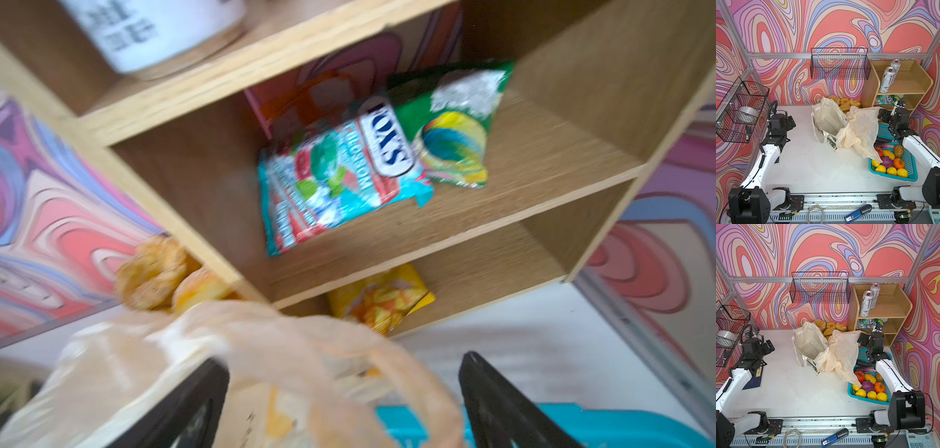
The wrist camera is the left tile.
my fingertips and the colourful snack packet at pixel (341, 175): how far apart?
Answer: 15.1 centimetres.
